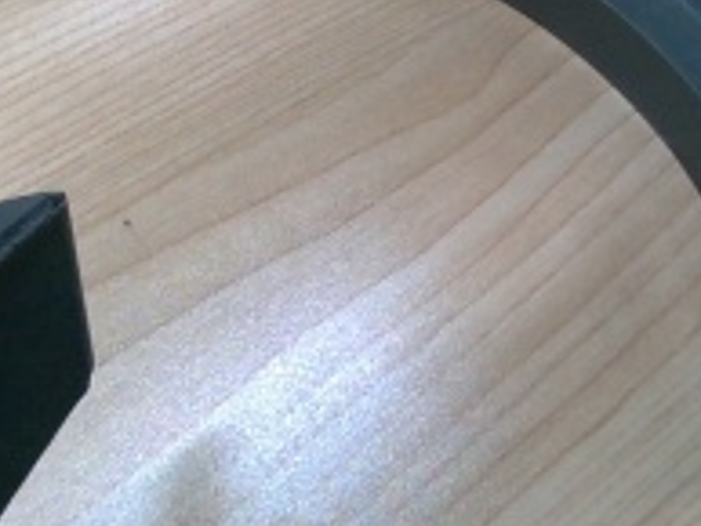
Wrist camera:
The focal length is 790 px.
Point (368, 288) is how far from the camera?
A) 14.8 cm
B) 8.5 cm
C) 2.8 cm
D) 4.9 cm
A
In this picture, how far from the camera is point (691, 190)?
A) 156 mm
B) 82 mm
A
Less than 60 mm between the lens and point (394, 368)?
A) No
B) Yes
A
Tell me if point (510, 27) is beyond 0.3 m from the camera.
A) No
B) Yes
A
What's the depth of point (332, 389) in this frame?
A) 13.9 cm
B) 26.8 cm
A
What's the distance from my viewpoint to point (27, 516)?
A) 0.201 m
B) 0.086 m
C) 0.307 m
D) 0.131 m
D
